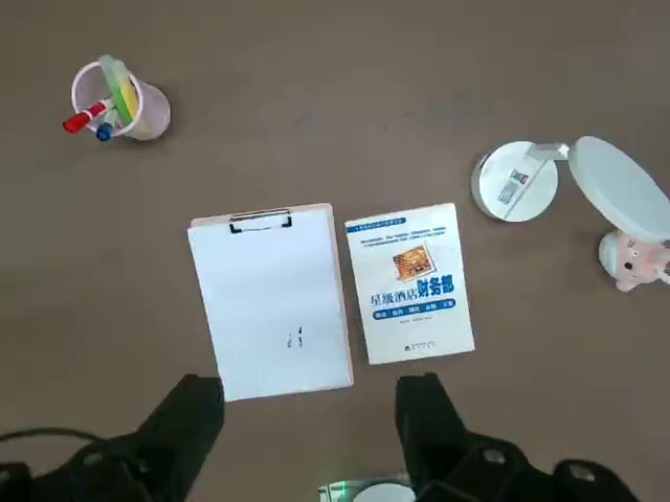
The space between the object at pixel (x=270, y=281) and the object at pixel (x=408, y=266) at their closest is 18 mm.
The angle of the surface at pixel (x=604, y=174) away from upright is 41 degrees.
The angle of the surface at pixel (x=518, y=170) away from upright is 86 degrees.
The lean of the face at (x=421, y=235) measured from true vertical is 89 degrees.
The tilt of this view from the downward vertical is 10 degrees.
